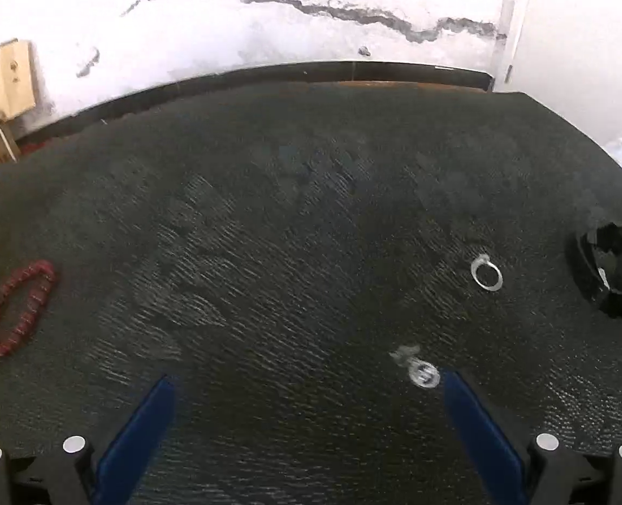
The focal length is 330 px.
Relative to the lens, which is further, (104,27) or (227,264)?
(104,27)

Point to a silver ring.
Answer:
(487, 273)

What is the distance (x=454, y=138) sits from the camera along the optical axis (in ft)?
0.860

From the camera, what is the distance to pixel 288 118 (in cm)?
27.1

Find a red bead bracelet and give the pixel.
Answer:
(17, 309)

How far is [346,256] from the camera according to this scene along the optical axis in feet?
0.568

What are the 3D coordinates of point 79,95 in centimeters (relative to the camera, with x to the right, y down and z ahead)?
(-102.0, -72.8, 109.5)

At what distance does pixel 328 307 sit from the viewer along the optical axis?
15.4 centimetres

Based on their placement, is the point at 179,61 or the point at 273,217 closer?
the point at 273,217

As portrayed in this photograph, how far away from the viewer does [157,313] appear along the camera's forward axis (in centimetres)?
14.9

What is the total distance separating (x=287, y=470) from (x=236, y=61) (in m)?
1.485

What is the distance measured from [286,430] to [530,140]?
1.158 feet

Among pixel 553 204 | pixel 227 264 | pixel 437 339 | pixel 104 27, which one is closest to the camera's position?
pixel 437 339

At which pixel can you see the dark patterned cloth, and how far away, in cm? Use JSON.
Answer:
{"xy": [305, 233], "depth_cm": 18.4}

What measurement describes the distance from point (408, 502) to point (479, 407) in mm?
56

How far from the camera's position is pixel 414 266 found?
0.170 m

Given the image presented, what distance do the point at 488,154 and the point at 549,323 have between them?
163 mm

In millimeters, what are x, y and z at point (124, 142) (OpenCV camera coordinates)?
(-169, -104, 258)

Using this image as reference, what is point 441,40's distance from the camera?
1312 mm

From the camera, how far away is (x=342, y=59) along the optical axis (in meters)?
1.335
